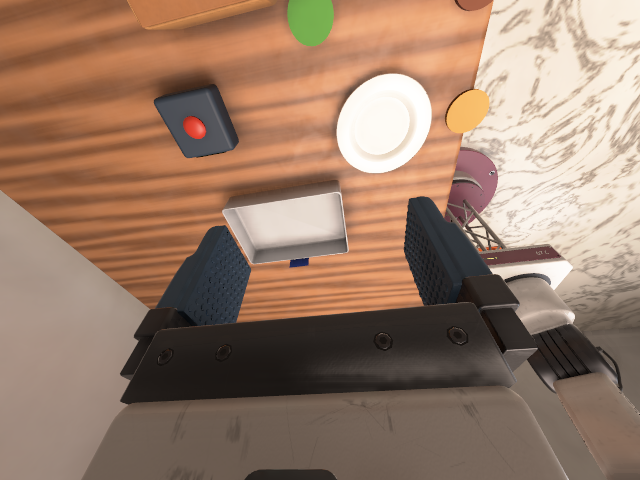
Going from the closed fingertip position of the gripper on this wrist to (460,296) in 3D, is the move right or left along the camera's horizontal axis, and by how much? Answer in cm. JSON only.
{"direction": "right", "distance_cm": 4.7}

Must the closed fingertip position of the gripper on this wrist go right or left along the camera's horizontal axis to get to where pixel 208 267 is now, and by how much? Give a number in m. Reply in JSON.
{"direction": "left", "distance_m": 0.050}

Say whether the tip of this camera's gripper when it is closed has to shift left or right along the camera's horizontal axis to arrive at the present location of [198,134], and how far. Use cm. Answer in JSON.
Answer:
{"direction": "left", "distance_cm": 20.6}

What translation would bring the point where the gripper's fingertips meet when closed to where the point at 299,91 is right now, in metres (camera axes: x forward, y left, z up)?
(0.266, 0.035, 0.254)

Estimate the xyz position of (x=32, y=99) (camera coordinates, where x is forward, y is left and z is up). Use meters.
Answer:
(0.405, 0.503, 0.246)

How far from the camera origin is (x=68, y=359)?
0.726m

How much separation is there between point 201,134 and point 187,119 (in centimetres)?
2.8

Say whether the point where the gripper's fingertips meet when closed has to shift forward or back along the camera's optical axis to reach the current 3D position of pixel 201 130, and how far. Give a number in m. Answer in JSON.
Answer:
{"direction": "forward", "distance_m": 0.259}

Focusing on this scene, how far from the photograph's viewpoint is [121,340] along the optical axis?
0.894 metres

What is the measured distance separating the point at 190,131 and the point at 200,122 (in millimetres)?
24

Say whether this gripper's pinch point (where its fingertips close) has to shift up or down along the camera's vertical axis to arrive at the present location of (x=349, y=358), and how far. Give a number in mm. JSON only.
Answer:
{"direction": "down", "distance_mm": 30}

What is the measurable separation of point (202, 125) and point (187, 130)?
0.027m

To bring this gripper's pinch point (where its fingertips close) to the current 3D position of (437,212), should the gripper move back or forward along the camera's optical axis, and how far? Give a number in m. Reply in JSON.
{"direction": "back", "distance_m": 0.031}

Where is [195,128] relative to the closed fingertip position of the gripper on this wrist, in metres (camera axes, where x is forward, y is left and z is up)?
(0.256, 0.208, 0.186)

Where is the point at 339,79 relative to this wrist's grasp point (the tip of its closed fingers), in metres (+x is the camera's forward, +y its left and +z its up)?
(0.254, -0.033, 0.266)

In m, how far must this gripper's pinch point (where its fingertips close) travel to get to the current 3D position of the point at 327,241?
0.494

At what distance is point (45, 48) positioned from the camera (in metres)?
0.359

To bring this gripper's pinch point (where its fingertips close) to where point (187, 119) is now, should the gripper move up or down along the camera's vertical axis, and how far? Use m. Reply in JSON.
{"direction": "up", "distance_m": 0.197}

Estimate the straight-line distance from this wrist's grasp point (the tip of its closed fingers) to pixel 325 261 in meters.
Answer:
0.561

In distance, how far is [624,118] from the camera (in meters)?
1.085
